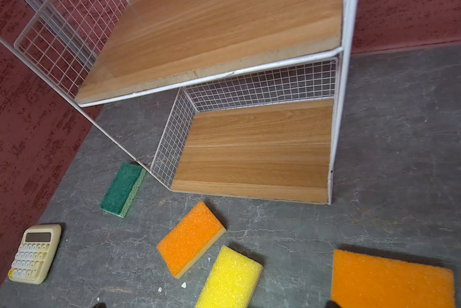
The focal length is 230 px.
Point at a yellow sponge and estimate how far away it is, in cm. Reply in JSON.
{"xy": [223, 302], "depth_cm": 32.9}
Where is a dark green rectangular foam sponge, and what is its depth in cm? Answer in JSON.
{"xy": [117, 200], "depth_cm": 51.0}
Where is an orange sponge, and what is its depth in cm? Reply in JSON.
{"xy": [401, 293], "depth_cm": 25.9}
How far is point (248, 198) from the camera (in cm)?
39.9
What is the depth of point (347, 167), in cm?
35.9
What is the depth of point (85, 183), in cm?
61.9
